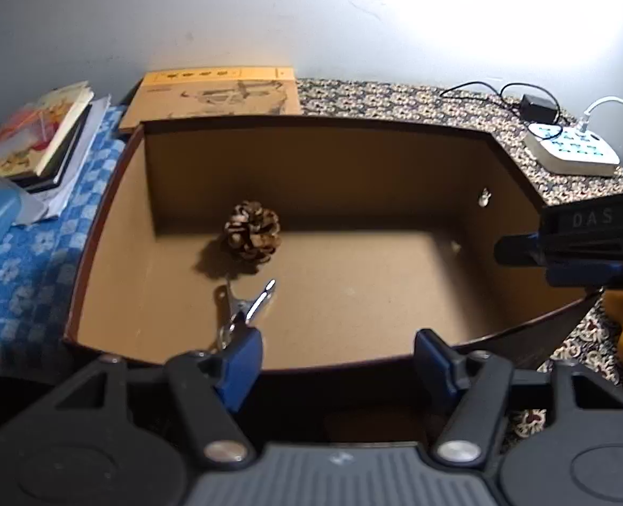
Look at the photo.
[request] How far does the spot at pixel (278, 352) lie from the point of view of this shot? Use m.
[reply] 0.286
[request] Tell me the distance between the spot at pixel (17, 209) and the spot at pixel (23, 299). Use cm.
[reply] 13.0
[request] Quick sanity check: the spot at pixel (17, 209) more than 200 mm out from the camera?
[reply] Yes.
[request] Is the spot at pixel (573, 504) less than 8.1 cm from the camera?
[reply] Yes.
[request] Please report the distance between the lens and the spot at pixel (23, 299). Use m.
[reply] 0.305
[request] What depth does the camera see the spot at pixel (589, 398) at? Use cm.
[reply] 7.2
